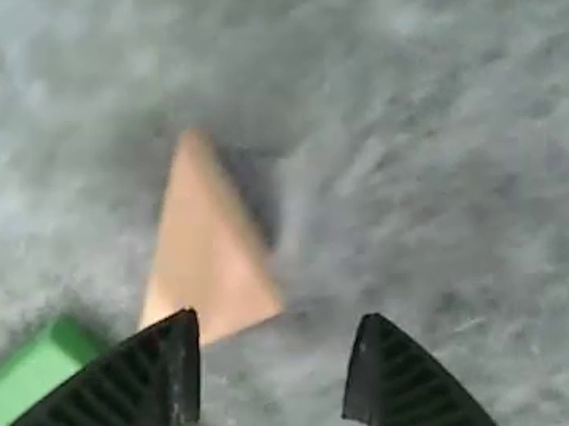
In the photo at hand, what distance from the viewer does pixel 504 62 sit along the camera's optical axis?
11.8 cm

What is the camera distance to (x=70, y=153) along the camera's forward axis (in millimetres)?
128

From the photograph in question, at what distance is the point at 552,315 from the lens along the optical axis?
0.133 m

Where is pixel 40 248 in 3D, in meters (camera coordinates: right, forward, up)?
(-0.046, 0.134, -0.007)

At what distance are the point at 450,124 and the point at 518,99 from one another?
1.1 centimetres

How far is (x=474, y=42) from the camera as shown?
11.8 centimetres

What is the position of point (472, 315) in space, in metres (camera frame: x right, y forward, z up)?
(0.035, 0.134, -0.019)

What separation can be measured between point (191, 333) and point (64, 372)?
0.031m

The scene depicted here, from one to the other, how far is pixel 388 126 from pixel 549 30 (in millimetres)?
29

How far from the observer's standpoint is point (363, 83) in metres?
0.121

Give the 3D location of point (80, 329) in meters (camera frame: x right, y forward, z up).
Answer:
(-0.040, 0.138, -0.023)

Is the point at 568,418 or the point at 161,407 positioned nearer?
the point at 161,407

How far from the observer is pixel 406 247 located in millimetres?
130

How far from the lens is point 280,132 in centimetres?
12.4

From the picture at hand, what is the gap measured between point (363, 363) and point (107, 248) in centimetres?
5.3

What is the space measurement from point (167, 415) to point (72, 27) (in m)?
0.066

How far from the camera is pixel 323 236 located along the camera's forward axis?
0.130 m

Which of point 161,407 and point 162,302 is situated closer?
point 161,407

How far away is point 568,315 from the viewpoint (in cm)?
13.2

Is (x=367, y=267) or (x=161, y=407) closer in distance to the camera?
(x=161, y=407)
